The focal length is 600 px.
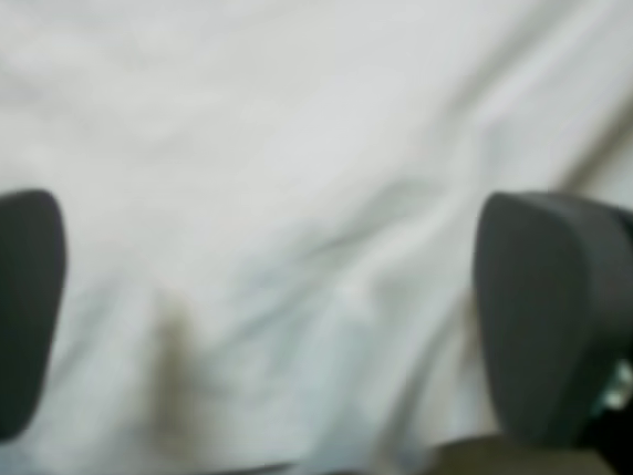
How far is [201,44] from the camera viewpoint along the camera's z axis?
15.3 centimetres

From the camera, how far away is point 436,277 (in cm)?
16.2

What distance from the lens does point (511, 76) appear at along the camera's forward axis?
148mm

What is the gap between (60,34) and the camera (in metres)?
0.155

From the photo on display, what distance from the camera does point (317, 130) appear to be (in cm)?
15.5

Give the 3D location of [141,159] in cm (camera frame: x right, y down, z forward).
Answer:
(-4.8, -2.1, 16.2)

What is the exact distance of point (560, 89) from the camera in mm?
148

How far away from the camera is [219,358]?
0.174 metres

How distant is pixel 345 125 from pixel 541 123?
0.154ft

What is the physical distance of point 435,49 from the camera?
148 mm

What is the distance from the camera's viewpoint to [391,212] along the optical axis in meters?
0.159

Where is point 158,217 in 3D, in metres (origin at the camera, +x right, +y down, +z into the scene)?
(-0.044, -0.005, 0.165)

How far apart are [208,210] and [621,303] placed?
0.115 meters

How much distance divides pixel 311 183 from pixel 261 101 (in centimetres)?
2.4

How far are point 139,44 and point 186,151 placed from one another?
0.029m

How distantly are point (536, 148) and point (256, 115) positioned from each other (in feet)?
0.228

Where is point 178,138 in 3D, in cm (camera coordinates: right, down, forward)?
(-3.7, -2.6, 15.9)

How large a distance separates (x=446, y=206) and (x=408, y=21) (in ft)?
0.150
